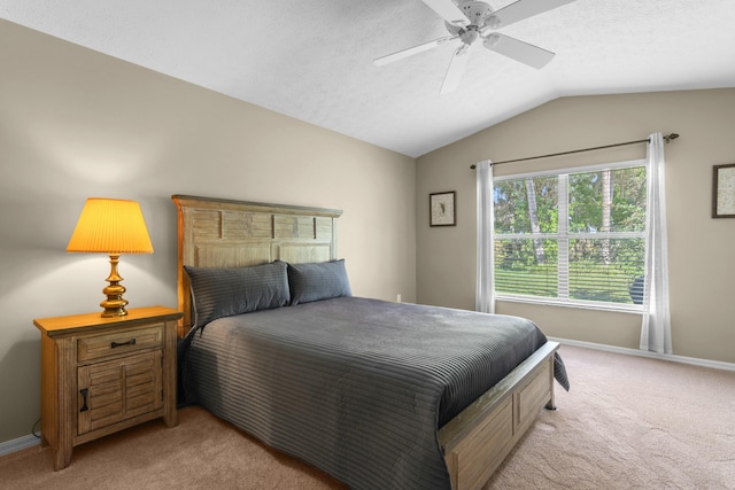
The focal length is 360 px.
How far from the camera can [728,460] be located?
6.31 feet

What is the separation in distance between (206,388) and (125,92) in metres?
2.11

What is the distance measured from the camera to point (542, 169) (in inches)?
166

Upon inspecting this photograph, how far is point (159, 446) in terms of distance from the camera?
206 centimetres

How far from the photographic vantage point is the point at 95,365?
6.46ft

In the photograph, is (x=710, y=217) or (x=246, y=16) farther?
(x=710, y=217)

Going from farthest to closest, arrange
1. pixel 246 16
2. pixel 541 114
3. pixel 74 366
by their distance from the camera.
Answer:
pixel 541 114 → pixel 246 16 → pixel 74 366

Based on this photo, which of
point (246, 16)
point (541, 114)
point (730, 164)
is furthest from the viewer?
point (541, 114)

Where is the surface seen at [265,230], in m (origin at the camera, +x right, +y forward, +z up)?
(-0.93, 3.31, 0.14)

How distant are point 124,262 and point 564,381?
320 centimetres

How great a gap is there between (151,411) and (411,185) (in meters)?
4.10

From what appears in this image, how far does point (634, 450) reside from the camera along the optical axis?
6.63ft

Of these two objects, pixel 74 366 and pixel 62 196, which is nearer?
pixel 74 366

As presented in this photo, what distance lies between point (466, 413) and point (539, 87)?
11.5ft

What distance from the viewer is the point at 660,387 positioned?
2879mm

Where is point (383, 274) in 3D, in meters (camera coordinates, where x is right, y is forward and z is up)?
(0.21, 4.78, -0.40)

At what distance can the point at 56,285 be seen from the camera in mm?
2234

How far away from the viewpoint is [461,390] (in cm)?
156

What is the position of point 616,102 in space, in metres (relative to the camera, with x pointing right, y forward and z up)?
(2.59, 3.75, 1.48)

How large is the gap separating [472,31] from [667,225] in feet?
9.47

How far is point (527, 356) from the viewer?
2.27 metres

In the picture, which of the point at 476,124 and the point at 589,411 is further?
the point at 476,124

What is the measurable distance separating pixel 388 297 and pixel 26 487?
3692 mm
